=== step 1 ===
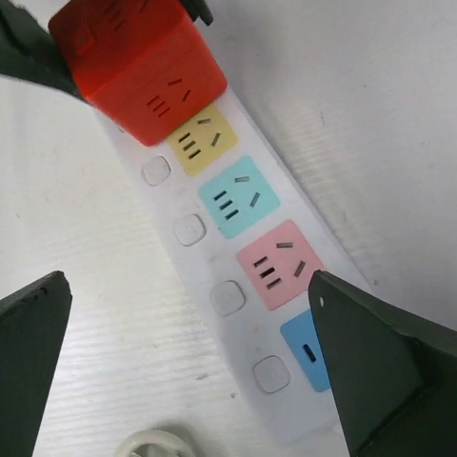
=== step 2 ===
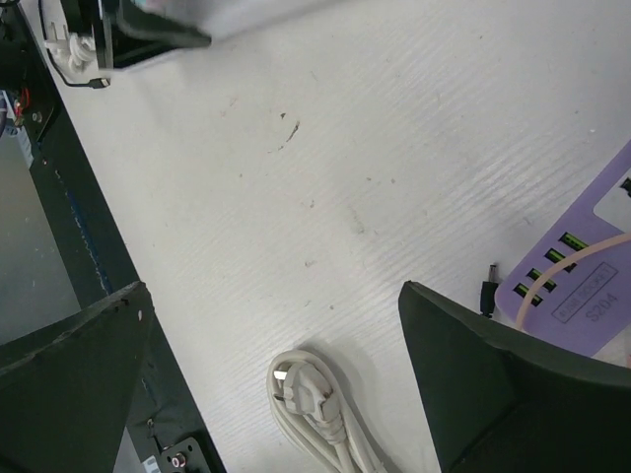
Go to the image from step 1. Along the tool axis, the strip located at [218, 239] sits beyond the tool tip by five centimetres.
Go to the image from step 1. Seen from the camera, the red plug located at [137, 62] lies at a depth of eighteen centimetres.
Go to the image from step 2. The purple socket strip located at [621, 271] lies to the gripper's right.
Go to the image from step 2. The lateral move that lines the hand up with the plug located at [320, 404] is three centimetres to the right.
